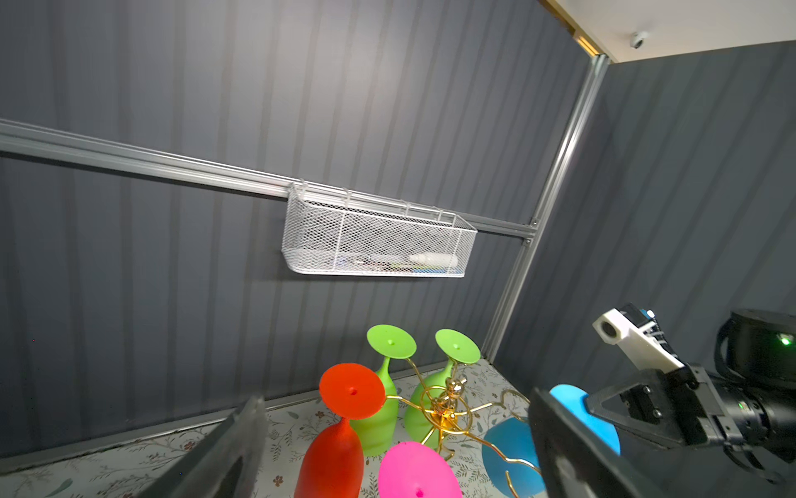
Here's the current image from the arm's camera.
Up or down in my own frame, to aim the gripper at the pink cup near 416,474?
Down.
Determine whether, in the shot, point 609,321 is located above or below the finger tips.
Above.
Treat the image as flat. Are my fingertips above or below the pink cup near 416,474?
Above.
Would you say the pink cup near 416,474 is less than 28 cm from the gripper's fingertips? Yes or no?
Yes.
